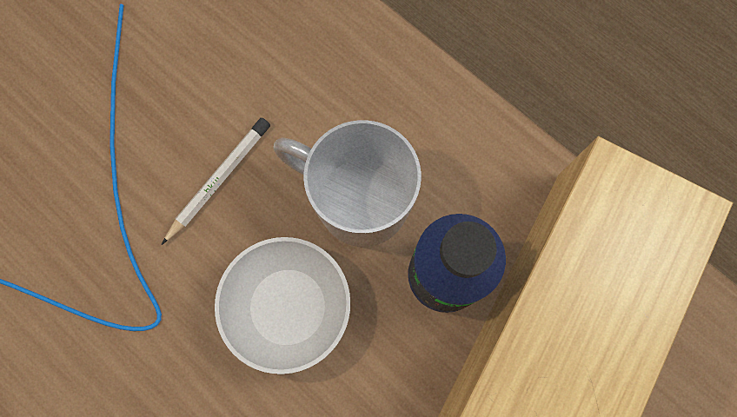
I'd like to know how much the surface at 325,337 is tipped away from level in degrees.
56°.
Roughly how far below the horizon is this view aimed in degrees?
77°.
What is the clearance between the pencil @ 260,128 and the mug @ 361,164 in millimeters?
35mm.
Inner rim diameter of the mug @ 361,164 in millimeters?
70mm.
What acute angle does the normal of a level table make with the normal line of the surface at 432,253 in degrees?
58°.
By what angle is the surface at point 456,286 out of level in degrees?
58°.
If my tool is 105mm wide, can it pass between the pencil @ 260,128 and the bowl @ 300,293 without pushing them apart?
No.
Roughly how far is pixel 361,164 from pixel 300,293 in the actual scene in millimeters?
105mm.
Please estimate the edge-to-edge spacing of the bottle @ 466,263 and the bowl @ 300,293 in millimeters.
43mm.
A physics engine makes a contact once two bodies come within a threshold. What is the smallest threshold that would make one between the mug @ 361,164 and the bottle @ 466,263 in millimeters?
16mm.
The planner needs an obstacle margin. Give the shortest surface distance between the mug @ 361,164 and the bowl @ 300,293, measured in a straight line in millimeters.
13mm.
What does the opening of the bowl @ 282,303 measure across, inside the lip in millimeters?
85mm.
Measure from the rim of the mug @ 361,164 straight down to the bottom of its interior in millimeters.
66mm.
